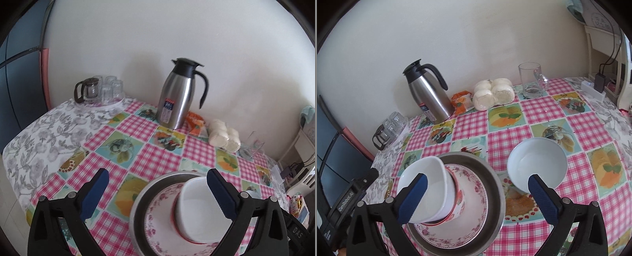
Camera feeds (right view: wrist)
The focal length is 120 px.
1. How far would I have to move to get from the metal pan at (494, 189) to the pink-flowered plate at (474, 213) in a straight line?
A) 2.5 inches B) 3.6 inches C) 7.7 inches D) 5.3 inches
A) 2.5 inches
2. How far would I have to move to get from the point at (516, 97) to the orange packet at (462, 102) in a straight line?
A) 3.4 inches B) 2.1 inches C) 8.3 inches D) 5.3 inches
C) 8.3 inches
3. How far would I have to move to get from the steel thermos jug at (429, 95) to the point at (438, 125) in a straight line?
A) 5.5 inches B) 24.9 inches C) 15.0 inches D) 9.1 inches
A) 5.5 inches
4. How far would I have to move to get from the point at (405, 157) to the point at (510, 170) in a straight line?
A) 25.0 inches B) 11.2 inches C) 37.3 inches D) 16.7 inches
D) 16.7 inches
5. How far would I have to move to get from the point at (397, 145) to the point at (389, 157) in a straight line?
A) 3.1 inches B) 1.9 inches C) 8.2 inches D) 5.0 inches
A) 3.1 inches
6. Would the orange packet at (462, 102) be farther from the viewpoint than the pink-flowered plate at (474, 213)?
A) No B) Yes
B) Yes
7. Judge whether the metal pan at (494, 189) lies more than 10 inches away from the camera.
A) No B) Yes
A) No
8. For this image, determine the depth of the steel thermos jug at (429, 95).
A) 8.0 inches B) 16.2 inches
B) 16.2 inches
